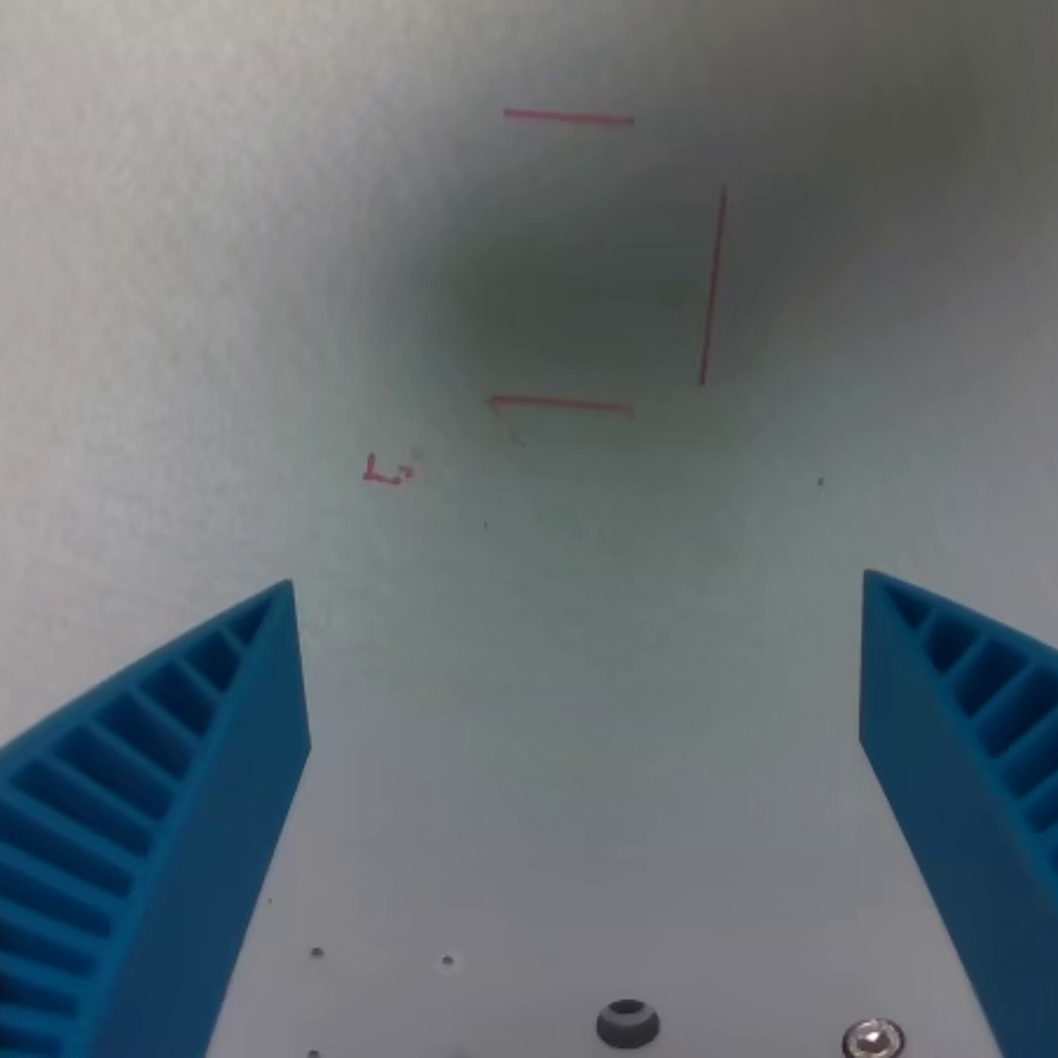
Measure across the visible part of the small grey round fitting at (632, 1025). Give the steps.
Physical size ≈ 1.5 cm
Endpoints: (595, 1025), (658, 1025)
Size in pixels = 658 − 595 = 63 px
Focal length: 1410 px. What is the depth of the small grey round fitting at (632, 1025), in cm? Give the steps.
Depth = focal length × physical size / size in pixels = 1410 × 1.5 / 63 = 33.6 cm
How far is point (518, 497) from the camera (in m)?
0.318
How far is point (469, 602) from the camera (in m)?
0.326
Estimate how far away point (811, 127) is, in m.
0.293
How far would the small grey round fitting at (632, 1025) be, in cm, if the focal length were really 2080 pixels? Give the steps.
Depth = focal length × physical size / size in pixels = 2080 × 1.5 / 63 = 49.5 cm
